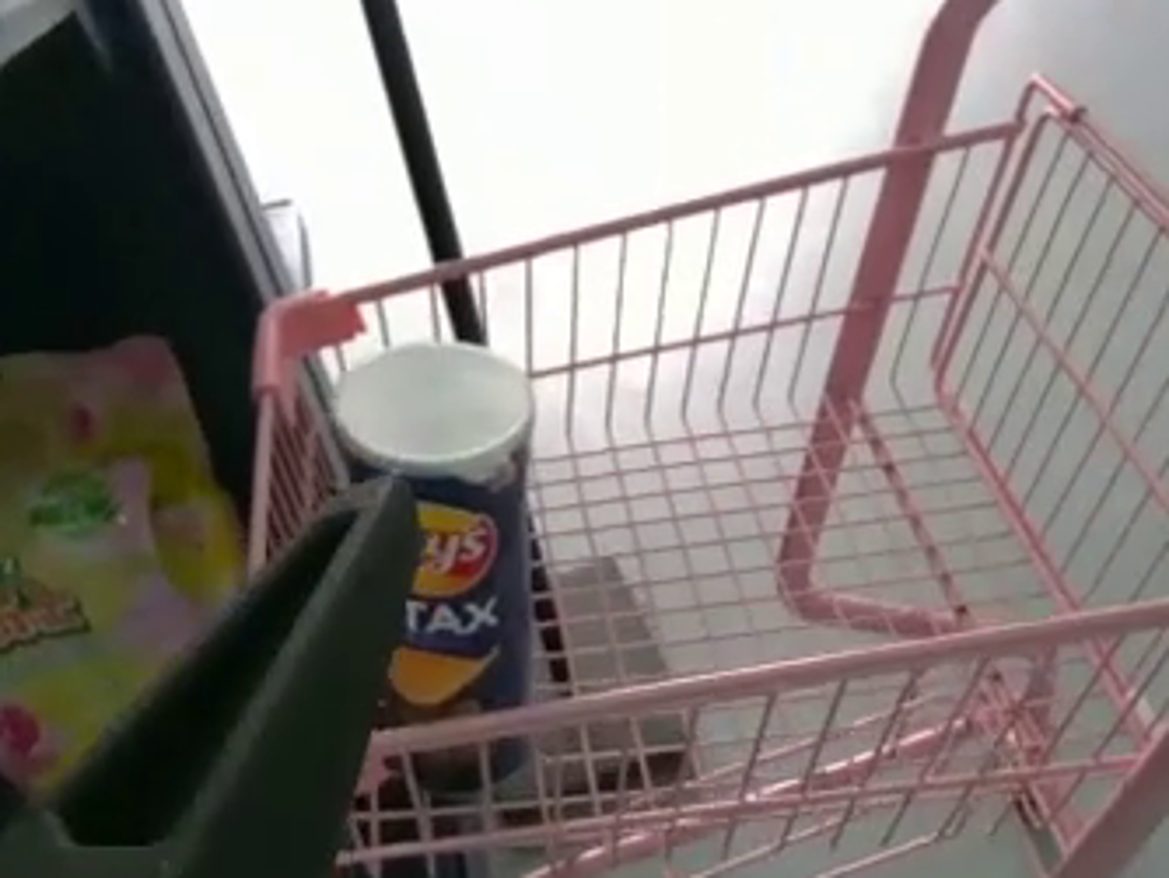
With the gripper opened to 50 millimetres, will the translucent lid at (432,407) fit between the fingers?
No

how far away is the translucent lid at (432,407) from the camera in this shot
Somewhere near 399 millimetres.

